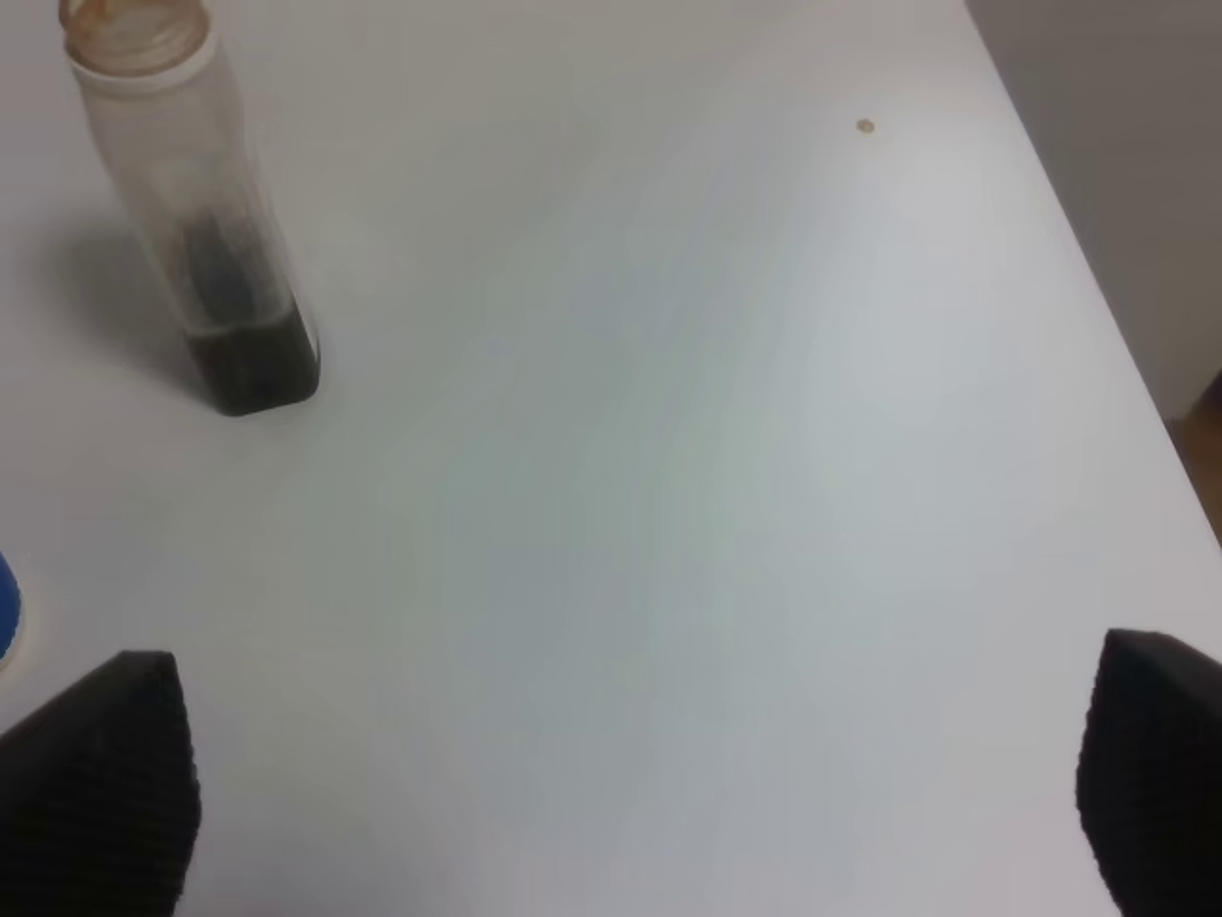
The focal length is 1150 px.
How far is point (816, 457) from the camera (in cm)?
42.4
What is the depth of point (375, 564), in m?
0.39
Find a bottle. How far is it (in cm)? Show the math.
Position in the image: (193, 201)
Endpoints: (130, 217), (259, 175)
Size in the image = sqrt((259 - 130)**2 + (217 - 175)**2) = 136 px
Real size ~ 4.0 cm
Distance from the camera = focal length * real size / size in the image = 1150 * 4.0 / 136 = 33.8 cm
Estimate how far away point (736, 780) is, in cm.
35.4
